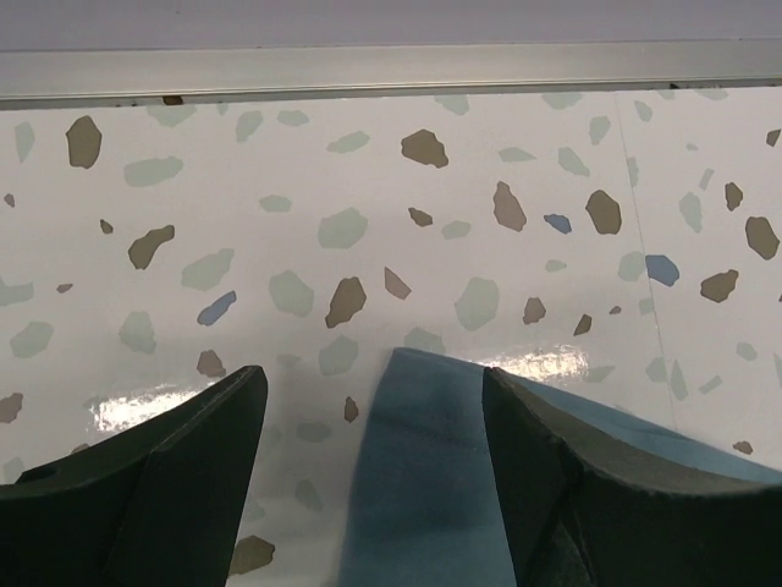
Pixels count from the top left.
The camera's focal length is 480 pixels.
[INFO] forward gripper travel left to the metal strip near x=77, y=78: 11 centimetres.
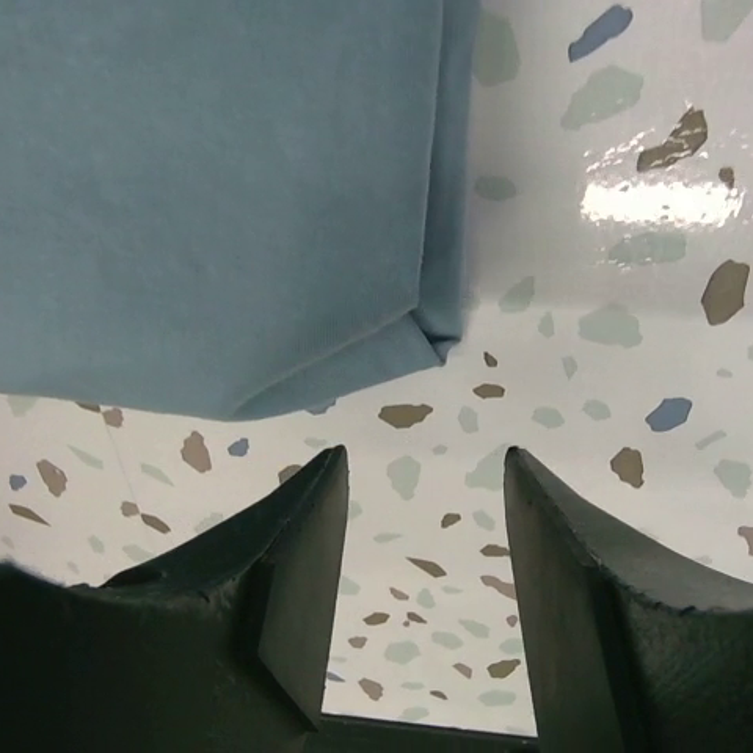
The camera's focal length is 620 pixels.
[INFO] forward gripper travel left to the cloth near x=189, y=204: 5 centimetres.
